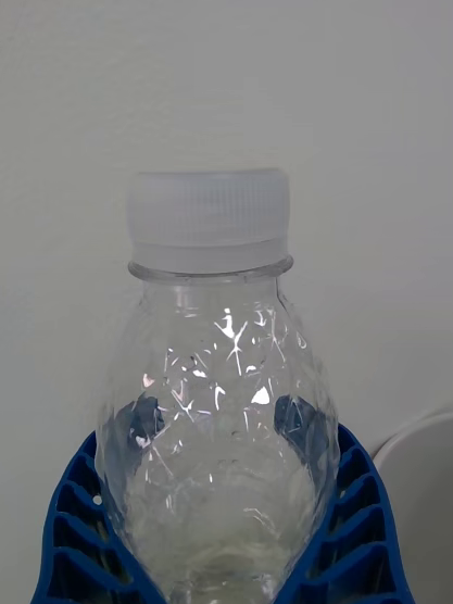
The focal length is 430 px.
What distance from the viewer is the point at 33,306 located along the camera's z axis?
19.5 cm

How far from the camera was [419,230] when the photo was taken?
28.8 centimetres

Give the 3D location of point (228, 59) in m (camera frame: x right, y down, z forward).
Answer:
(0.001, -0.121, 0.207)

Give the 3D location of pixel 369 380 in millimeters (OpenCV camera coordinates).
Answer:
(101, 55, 302)

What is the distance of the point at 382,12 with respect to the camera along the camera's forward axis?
239mm

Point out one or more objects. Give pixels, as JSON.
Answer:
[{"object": "PET bottle", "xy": [212, 415]}]

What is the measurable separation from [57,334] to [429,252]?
0.810 ft

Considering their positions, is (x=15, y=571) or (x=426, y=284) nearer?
(x=15, y=571)

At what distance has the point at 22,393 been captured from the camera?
201mm

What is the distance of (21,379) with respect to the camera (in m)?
0.20

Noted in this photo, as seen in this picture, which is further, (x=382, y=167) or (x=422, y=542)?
(x=422, y=542)

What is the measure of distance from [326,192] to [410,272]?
0.09m

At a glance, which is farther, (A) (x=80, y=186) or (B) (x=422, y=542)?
(B) (x=422, y=542)

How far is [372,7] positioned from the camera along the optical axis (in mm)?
235

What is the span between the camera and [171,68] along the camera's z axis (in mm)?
196

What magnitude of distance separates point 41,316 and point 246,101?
14.6 centimetres

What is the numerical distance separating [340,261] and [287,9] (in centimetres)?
14.1

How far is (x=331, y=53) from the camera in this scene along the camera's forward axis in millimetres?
231
